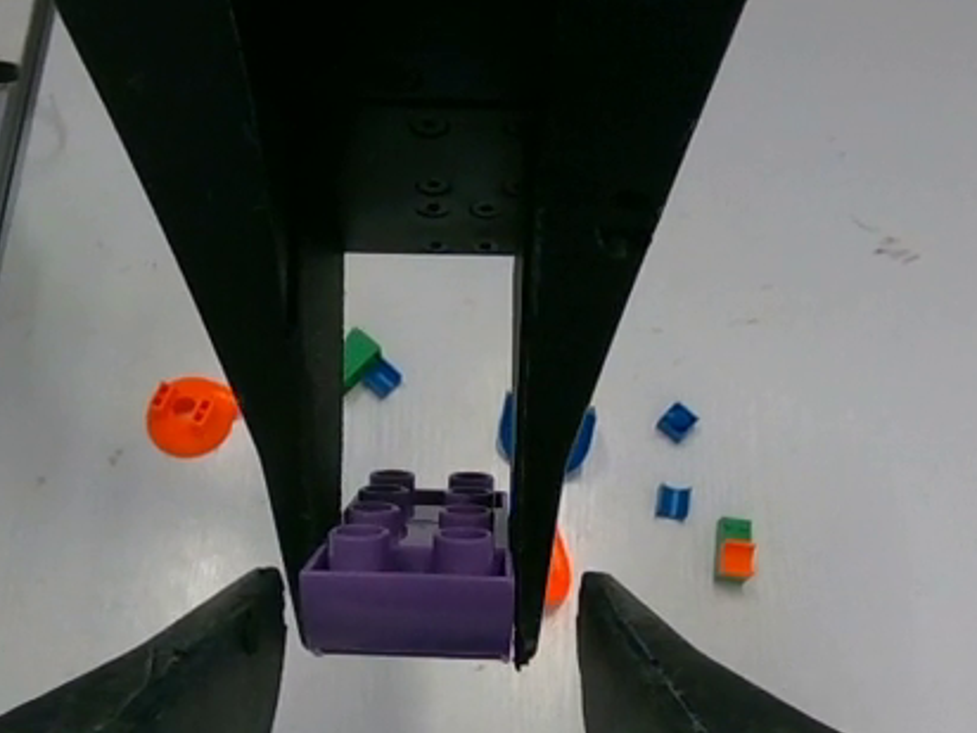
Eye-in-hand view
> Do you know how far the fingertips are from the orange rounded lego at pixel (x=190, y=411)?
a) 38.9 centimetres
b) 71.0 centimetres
a
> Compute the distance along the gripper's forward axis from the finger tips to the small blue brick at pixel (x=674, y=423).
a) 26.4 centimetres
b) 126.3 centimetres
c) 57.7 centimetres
a
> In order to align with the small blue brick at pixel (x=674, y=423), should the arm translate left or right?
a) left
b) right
b
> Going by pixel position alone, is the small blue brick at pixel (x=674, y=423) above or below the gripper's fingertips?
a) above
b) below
a
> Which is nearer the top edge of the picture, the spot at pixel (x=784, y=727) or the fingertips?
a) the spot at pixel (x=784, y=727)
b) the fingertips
b
